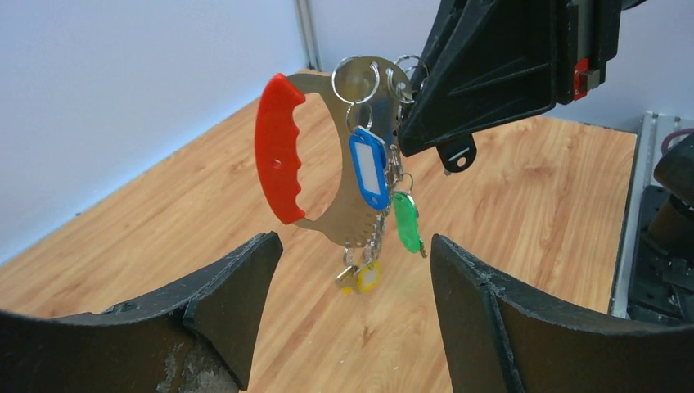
please estimate depth for the keys located at column 370, row 168
Give it in m. -> 0.191
What is the true 3D distance from the keys located at column 370, row 168 to point column 561, row 97? Give it in m. -> 0.102
Is point column 101, row 309 more distant from the camera than 0.3 m? (Y/N) -> Y
